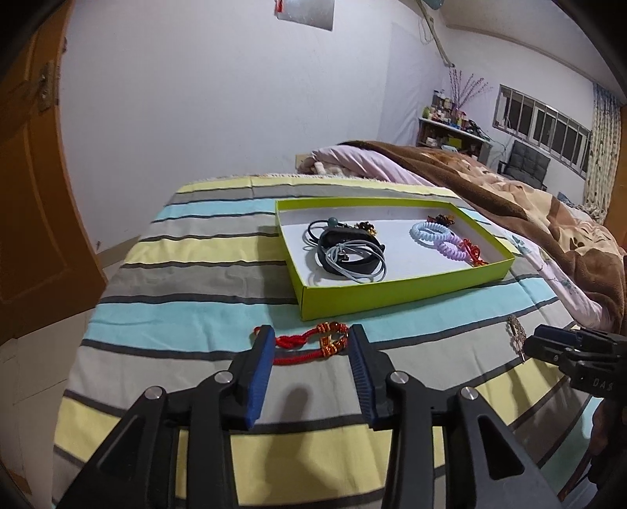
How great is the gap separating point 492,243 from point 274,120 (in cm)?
125.2

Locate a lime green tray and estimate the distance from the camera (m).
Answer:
(392, 292), 0.181 m

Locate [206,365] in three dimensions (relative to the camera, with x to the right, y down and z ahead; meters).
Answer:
(-0.070, 0.065, 0.142)

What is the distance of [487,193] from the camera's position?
1.964 feet

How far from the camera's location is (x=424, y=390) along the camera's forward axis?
0.220 feet

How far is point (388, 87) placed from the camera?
1.448 m

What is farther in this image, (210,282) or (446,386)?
(210,282)

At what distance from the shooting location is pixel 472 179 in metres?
0.714

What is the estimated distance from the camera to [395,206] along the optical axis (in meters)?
0.315

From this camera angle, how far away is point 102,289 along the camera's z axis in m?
0.687

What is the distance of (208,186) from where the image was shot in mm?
381

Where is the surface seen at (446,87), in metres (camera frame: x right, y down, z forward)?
(1.498, -1.985, 1.746)

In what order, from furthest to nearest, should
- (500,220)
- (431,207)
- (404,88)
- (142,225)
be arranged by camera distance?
(404,88)
(142,225)
(500,220)
(431,207)

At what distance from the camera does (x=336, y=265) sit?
7.93 inches

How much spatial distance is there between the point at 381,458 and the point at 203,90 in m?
1.291

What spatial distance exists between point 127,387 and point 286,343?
0.122 meters

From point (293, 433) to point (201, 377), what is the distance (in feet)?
0.226

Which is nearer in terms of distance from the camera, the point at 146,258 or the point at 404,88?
the point at 146,258

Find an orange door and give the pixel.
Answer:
[28, 195]
